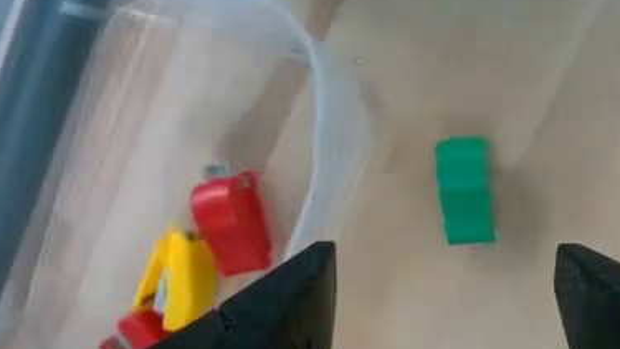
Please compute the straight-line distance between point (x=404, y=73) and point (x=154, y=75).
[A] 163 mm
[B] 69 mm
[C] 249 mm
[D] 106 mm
D
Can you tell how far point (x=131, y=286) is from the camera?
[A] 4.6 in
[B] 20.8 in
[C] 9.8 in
C
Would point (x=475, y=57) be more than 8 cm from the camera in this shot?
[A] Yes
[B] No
A
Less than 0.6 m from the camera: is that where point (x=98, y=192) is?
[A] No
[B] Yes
B
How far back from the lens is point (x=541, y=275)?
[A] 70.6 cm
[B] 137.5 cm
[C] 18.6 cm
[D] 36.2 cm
C
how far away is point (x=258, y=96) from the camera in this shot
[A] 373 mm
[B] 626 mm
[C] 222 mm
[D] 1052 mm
C
